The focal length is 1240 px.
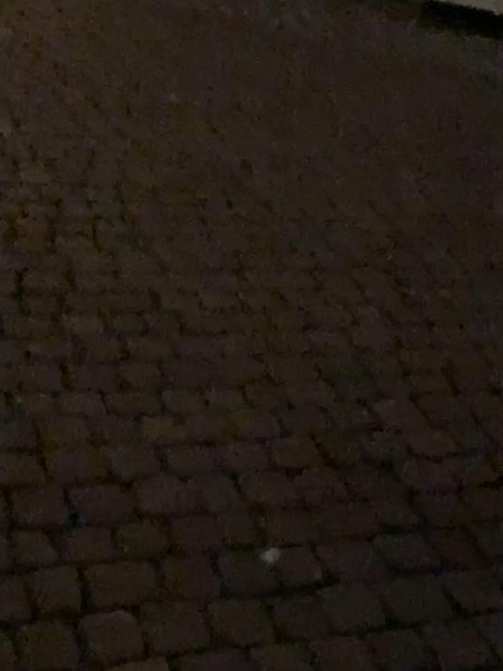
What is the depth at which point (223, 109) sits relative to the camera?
429cm

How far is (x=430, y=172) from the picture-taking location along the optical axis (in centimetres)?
405

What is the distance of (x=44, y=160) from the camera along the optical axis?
3.57m

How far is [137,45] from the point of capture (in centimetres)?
472

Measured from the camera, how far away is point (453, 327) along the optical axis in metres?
2.95

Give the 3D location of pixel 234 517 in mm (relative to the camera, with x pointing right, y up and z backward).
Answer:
(-29, -317, -2162)

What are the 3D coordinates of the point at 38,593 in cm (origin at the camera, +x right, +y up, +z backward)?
(-33, -39, -192)

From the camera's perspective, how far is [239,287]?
3000 millimetres

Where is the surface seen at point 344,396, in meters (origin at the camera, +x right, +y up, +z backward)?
(0.19, -0.13, -2.59)

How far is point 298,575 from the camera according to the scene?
6.74ft

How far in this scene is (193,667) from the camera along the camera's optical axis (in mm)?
1824

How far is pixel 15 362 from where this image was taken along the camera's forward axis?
2.52 m
